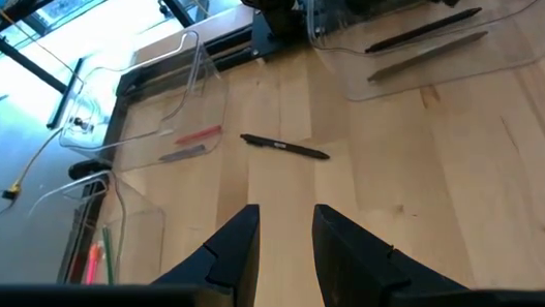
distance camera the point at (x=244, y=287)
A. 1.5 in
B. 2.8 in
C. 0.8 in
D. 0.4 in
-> B
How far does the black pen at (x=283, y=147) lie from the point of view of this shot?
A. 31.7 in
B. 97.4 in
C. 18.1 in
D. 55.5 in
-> C
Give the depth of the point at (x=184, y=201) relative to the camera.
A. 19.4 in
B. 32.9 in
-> A
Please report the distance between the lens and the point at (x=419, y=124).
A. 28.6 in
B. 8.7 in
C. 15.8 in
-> C
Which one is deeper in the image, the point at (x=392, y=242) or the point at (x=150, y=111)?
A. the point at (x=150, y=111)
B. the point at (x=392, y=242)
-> A
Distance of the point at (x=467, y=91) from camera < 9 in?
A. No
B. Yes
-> A
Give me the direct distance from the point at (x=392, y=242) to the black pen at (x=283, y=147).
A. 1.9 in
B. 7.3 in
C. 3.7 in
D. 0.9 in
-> B
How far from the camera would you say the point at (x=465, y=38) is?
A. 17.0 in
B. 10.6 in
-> A
